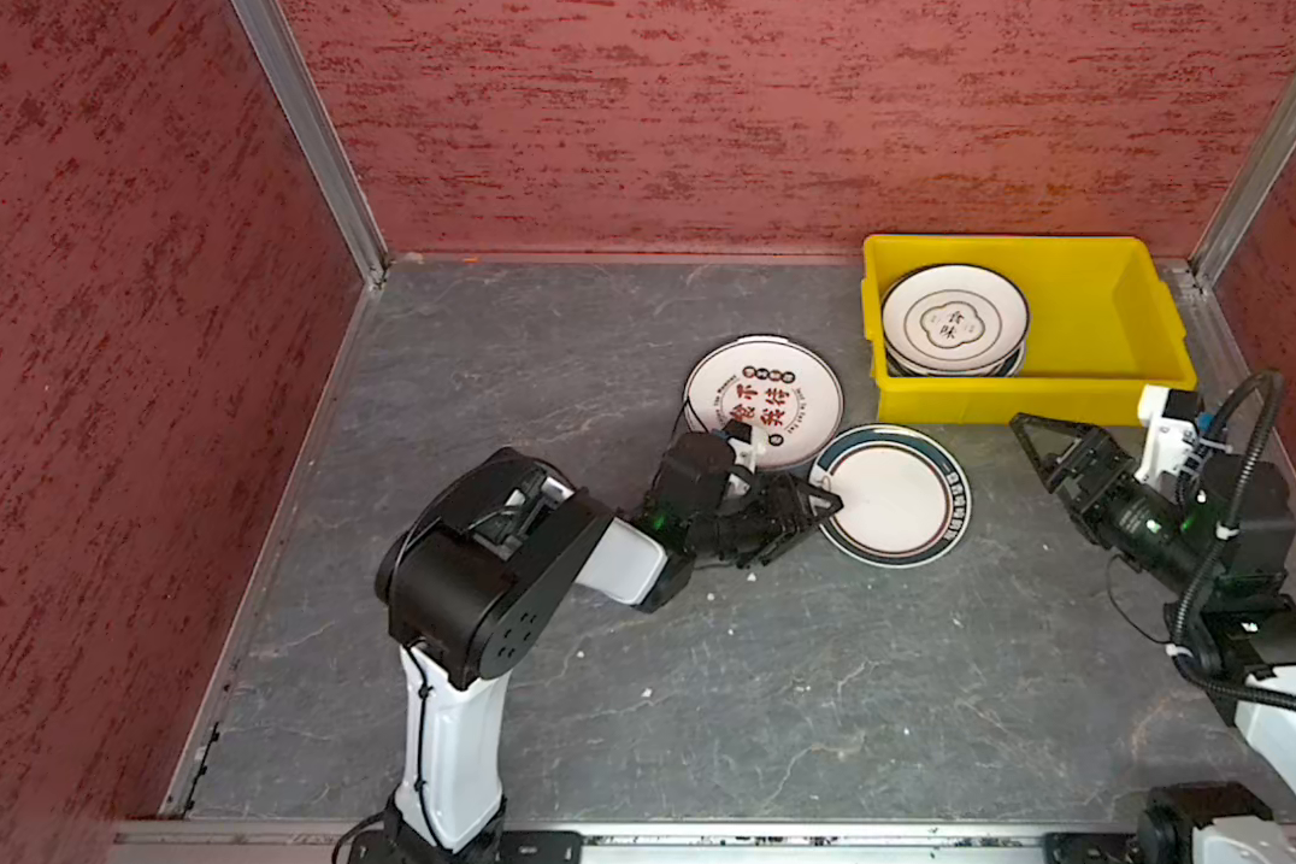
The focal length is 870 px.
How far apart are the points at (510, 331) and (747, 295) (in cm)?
32.4
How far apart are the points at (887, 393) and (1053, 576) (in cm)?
26.8
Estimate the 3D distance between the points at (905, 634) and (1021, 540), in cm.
17.8
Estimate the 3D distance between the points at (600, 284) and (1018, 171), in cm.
58.9
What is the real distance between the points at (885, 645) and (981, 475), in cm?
24.7
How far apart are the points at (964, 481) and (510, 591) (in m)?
0.617
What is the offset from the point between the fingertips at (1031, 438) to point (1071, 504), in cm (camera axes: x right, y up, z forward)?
0.1, -4.3, -9.9
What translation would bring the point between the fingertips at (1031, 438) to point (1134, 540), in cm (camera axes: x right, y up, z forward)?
4.7, -7.0, -11.0
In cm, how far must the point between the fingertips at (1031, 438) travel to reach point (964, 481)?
21.0
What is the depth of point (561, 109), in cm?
108.4
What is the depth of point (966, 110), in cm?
108.9
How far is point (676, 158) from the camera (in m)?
1.143
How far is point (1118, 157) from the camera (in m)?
1.145
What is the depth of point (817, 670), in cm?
87.6
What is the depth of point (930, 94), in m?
1.067
